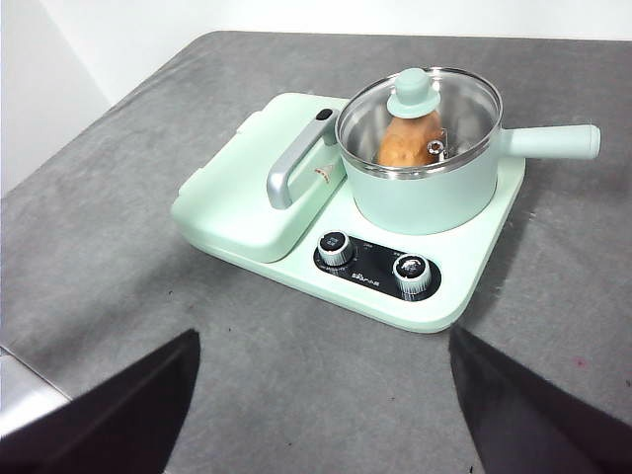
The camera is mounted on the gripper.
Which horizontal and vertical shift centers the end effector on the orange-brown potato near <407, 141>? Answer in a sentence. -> The in-plane displacement between the gripper axis and the orange-brown potato near <407, 141> amounts to 3.1 inches to the right and 0.1 inches up.
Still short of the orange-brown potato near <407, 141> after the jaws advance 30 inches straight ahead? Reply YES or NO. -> NO
